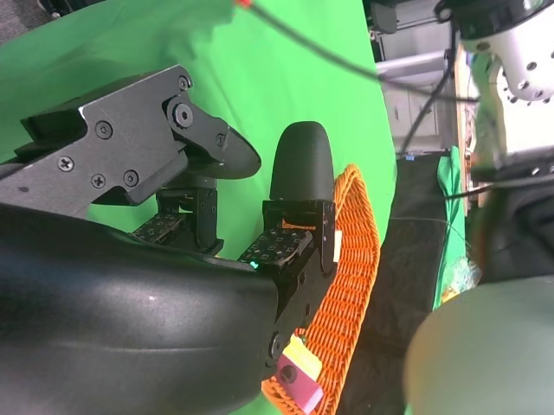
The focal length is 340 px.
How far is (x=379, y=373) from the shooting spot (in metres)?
0.85

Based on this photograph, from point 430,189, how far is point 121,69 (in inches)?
44.57

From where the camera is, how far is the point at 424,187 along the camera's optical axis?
1.21 meters

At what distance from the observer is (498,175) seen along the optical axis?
0.24 metres

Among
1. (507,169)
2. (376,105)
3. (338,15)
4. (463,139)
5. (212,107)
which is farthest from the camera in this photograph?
(463,139)

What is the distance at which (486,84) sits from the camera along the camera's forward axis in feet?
0.76

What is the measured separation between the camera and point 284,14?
451 mm

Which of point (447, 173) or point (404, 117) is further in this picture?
point (404, 117)

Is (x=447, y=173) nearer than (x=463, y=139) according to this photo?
Yes

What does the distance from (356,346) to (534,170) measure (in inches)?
31.47

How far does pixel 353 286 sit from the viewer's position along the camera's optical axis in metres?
0.50

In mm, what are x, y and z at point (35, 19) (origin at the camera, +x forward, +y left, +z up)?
(817, 603, 460)

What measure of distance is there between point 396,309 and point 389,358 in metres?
0.14

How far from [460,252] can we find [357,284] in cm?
82.0

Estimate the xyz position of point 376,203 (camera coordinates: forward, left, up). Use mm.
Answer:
(770, -219, 7)

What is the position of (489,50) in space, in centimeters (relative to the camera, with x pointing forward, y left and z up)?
(22.0, -13.8, 10.3)

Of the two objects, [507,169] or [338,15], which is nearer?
[507,169]

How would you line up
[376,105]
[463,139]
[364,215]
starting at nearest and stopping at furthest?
[364,215]
[376,105]
[463,139]

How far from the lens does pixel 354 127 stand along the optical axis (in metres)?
0.66

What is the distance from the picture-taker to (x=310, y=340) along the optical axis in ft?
1.45

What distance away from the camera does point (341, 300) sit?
18.97 inches

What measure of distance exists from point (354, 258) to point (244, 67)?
0.32 meters

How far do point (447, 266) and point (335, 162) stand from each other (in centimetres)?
66.3
